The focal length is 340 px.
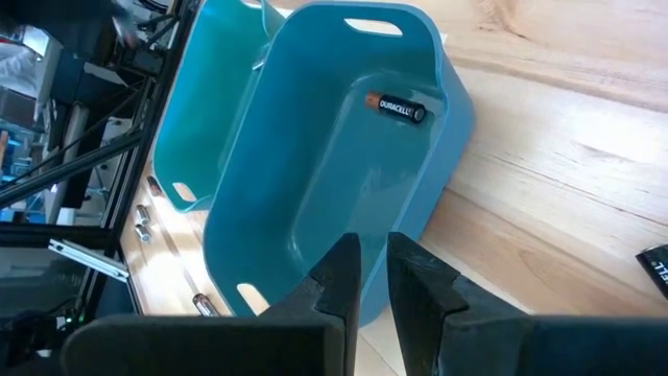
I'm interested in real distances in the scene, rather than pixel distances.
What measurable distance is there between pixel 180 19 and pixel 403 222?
0.624m

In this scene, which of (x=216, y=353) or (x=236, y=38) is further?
(x=236, y=38)

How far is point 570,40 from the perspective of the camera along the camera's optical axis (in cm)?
18.3

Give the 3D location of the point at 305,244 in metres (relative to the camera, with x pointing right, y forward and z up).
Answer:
(-0.030, 0.298, -0.047)

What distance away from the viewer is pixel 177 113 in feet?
1.240

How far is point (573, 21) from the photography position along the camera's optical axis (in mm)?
183

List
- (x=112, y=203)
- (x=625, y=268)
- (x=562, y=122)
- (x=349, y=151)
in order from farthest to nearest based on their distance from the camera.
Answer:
(x=112, y=203) > (x=349, y=151) > (x=562, y=122) > (x=625, y=268)

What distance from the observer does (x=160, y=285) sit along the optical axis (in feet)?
1.693

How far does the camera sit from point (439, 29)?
24.2 cm

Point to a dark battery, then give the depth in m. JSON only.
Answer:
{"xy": [397, 108], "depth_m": 0.240}

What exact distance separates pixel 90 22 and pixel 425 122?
556 millimetres

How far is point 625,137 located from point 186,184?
0.373m

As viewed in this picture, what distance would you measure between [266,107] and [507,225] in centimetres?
18.4

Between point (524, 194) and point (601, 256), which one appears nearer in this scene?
point (601, 256)

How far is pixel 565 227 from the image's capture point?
0.560 ft

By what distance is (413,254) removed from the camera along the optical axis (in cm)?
8.7

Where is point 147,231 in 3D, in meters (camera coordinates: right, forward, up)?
(-0.339, 0.594, -0.070)

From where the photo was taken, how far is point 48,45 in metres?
0.816
